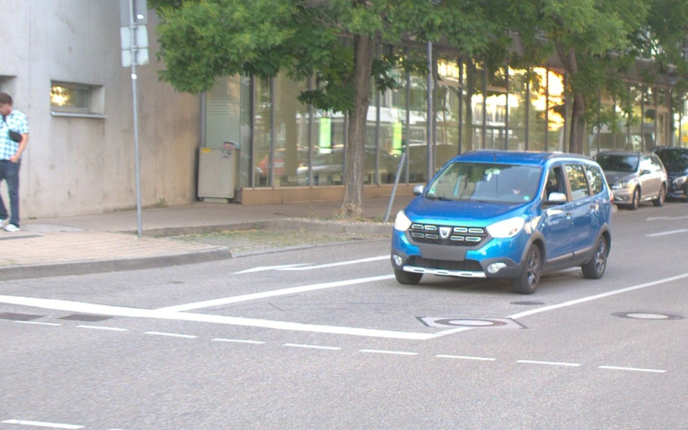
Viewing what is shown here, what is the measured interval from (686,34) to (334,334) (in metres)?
30.4

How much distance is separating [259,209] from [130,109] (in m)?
5.92

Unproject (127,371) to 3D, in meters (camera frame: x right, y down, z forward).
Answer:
(-1.67, 1.20, 13.43)

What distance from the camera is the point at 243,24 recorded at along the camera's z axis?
26.8 metres

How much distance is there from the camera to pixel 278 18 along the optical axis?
26.8 meters

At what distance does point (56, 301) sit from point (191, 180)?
15479 mm

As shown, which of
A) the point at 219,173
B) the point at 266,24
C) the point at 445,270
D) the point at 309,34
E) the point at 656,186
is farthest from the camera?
the point at 656,186

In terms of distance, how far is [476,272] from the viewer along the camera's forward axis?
2049 cm

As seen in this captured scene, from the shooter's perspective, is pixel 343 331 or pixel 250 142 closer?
pixel 343 331

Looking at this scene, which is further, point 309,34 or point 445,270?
point 309,34

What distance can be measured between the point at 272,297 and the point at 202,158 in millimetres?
15173

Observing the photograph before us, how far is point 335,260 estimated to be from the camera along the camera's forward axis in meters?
25.7

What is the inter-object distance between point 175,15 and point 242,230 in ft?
12.2

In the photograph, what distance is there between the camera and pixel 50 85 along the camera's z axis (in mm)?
27090

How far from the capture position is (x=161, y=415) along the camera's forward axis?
36.8 ft

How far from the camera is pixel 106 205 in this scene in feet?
95.8

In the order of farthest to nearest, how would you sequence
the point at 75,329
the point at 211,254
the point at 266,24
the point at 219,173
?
the point at 219,173 > the point at 266,24 > the point at 211,254 > the point at 75,329

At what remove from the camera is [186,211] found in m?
32.3

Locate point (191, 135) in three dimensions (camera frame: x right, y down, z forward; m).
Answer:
(-2.95, -1.52, 33.69)

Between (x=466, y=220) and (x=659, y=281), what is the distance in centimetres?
508

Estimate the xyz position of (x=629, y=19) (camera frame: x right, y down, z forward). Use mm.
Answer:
(5177, -3523, 31585)

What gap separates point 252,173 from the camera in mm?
35868

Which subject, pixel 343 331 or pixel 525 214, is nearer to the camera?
pixel 343 331
